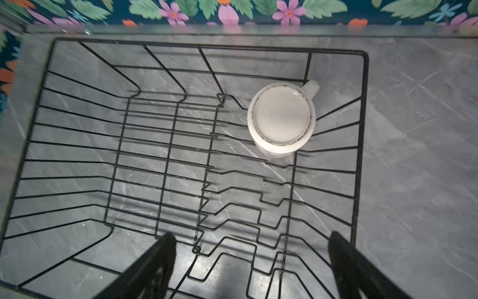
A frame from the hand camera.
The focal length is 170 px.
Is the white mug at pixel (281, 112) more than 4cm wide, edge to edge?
Yep
